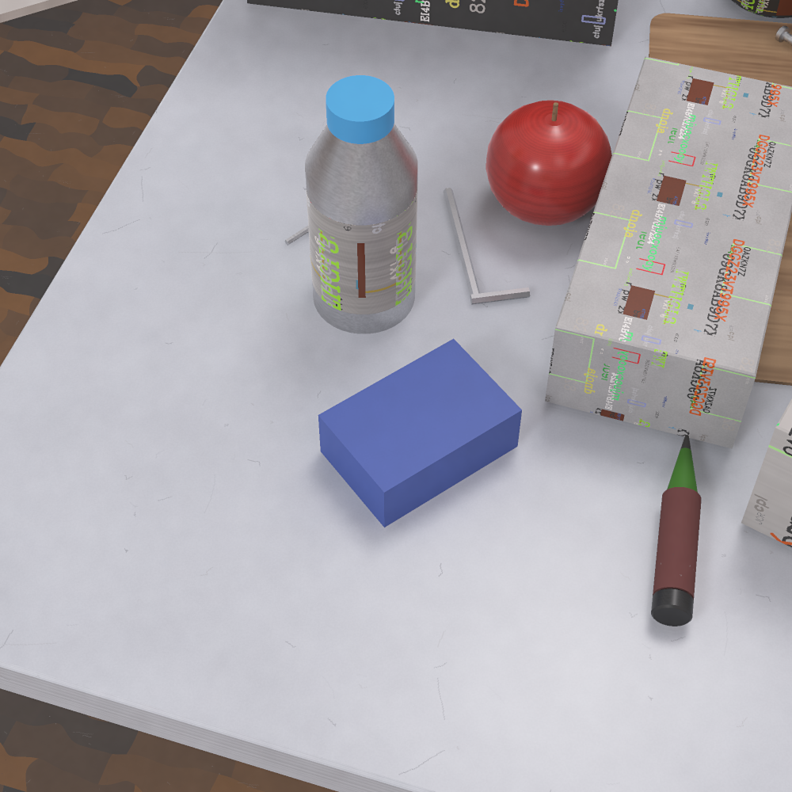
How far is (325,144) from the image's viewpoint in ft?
2.138

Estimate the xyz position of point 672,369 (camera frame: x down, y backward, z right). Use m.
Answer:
(-0.012, -0.652, 0.123)

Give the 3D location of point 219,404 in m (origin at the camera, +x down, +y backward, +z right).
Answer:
(0.004, -0.700, -0.084)

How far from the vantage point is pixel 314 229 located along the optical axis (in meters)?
0.685

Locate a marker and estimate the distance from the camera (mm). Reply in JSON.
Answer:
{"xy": [677, 544], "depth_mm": 634}

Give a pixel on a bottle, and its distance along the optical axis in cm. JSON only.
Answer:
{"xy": [362, 210], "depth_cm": 65.7}

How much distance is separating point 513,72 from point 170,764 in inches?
36.77

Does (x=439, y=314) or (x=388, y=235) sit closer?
(x=388, y=235)

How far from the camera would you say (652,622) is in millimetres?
631

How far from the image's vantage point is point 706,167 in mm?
715

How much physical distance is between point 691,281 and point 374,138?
0.522 feet

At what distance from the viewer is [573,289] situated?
0.667 m

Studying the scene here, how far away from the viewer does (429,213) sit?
777 mm

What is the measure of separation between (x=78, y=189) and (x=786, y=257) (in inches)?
56.60

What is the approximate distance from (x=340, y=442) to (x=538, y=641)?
4.85 inches

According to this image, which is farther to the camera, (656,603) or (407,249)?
(407,249)

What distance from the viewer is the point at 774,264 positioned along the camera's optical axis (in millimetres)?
676

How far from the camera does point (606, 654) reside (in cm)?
62.1

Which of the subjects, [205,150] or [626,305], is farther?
[205,150]
